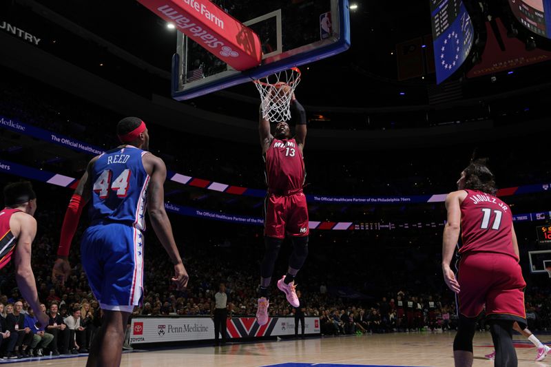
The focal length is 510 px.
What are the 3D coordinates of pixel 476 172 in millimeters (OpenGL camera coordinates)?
(1620, 89, -4105)

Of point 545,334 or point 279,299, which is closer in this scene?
point 545,334

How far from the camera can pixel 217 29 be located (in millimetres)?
6457

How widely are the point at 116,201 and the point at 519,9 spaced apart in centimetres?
841

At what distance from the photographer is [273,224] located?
20.6 feet

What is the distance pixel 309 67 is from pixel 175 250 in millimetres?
22088

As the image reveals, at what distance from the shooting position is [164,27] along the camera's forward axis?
68.6 feet

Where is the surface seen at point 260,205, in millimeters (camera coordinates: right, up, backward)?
(-870, -1295, -29891)

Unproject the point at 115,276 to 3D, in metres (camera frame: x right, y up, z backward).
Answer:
(-0.96, -0.56, -3.05)

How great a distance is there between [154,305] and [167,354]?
562 centimetres

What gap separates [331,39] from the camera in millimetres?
6277

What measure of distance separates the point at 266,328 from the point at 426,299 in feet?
46.1

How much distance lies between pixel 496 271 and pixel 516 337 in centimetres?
1385

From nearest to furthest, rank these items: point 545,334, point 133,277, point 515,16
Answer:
point 133,277
point 515,16
point 545,334

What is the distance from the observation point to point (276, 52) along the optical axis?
679cm

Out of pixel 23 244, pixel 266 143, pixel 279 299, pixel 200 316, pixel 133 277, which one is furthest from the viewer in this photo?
pixel 279 299

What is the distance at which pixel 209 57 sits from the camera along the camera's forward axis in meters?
7.22

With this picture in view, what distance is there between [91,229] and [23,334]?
803 cm

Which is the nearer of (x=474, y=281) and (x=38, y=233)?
(x=474, y=281)

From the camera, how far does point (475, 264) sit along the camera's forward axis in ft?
11.8

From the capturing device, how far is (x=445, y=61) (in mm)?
10383

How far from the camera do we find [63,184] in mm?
19766

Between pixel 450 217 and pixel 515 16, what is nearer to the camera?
pixel 450 217
